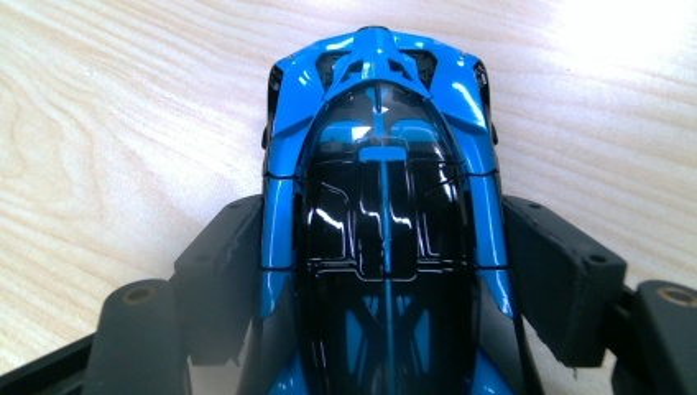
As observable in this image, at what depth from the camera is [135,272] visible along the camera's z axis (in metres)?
0.114

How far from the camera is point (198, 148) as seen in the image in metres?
0.130

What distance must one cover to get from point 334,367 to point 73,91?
0.497ft

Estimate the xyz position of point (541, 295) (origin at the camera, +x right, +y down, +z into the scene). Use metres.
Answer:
(0.040, 0.020, 0.073)

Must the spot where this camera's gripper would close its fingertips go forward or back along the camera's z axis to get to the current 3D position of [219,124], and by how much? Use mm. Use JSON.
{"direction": "forward", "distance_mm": 21}

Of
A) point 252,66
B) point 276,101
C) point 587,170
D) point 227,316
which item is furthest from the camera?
point 252,66

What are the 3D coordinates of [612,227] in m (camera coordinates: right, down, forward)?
(0.083, 0.010, 0.111)

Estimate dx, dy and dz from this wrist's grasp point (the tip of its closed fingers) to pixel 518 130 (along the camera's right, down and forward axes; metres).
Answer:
(0.051, -0.030, 0.013)

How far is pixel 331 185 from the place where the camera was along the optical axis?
3.15 inches

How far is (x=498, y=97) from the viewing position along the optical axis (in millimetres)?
131

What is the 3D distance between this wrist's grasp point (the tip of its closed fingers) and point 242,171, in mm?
50

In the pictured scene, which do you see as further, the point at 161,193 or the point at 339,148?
the point at 161,193

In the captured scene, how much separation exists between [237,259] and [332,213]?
22 millimetres

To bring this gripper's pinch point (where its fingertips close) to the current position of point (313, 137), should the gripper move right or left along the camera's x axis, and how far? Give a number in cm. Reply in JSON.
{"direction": "left", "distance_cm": 1.7}

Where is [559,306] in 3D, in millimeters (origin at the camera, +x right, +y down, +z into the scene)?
(40, 21, 68)

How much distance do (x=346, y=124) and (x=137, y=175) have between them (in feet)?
0.283

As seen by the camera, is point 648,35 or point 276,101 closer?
point 276,101

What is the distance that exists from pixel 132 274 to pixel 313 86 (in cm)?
8.3

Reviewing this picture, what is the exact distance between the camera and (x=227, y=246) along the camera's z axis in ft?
0.227

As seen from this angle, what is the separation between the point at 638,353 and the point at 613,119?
9.9 cm

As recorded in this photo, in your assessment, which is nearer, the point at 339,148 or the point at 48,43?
the point at 339,148

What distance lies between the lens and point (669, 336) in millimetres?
50

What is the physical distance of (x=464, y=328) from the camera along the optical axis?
0.073 m

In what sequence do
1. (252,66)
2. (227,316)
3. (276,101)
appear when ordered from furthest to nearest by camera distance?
(252,66) > (276,101) > (227,316)

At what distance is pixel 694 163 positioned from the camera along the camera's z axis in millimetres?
118

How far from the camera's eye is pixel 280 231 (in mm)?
80

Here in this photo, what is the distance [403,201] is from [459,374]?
36 millimetres
